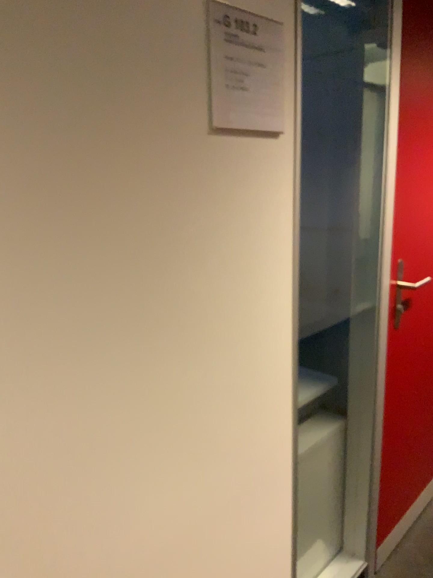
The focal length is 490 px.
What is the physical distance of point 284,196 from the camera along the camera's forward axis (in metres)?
1.08

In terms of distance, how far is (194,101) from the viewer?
2.75 feet

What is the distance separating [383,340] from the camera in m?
1.58

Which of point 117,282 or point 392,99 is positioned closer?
point 117,282

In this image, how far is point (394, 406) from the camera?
1.73 meters

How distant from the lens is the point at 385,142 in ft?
4.65

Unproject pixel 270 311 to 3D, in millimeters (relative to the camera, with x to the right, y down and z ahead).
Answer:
(123, 65, 1088)

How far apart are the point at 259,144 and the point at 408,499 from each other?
1656 mm

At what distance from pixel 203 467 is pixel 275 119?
0.72 m

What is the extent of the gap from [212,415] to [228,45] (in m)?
0.70

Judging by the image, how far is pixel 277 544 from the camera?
1.23 m

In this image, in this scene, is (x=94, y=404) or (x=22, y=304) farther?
(x=94, y=404)

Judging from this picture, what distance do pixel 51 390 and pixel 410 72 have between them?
136 cm

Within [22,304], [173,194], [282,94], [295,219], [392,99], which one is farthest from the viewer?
[392,99]

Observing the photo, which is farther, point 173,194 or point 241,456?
point 241,456

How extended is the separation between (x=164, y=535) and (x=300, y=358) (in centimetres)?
189

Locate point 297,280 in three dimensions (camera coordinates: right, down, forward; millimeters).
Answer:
(405, -13, 2406)

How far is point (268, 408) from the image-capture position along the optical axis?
44.4 inches

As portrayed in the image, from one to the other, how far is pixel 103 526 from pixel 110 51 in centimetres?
74

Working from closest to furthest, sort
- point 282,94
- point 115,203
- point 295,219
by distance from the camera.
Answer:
point 115,203, point 282,94, point 295,219

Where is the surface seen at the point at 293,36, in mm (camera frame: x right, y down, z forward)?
(165, -522, 1033)

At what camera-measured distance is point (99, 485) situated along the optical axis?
788 mm

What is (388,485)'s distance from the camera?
1.87 meters
